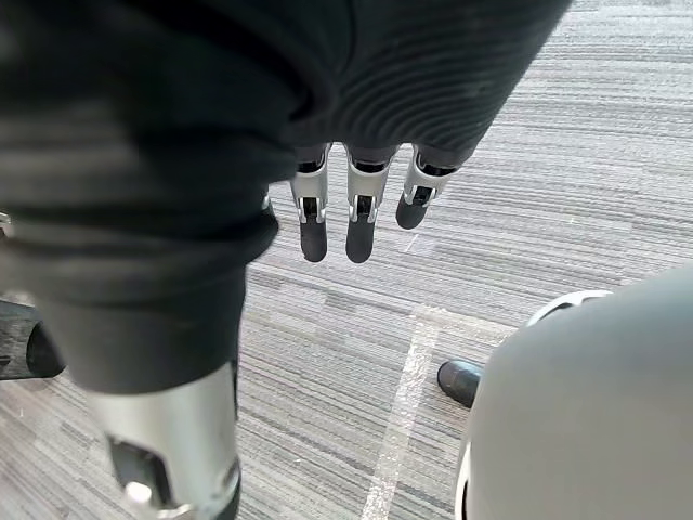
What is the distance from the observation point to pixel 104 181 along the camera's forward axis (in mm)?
40

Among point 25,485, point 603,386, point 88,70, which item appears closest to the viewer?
point 88,70

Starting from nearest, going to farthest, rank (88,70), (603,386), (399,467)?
(88,70)
(603,386)
(399,467)

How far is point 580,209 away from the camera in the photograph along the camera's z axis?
0.501 metres

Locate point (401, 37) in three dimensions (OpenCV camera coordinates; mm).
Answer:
(10, -37, 52)

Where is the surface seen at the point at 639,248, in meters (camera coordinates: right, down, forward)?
(0.426, -0.032, 0.461)

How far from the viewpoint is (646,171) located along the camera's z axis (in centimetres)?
48.0

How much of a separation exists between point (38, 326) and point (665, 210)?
1.333 meters

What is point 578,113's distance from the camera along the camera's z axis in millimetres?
537

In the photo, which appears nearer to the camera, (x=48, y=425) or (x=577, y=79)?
(x=577, y=79)

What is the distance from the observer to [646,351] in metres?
0.129

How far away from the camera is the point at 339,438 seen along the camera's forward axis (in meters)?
0.550

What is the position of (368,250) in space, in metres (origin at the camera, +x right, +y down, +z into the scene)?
(0.017, -0.011, 0.179)

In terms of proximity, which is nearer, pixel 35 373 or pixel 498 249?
pixel 498 249

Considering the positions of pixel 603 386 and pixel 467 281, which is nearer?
pixel 603 386

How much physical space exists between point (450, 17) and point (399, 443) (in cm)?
56.5

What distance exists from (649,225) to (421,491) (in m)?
0.506

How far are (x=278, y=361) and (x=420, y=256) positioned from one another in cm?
32.9

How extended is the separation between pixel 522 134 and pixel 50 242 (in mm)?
669

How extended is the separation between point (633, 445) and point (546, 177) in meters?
0.520

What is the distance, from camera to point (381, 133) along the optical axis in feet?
0.250

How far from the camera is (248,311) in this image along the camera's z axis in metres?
0.680

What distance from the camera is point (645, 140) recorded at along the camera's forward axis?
491mm
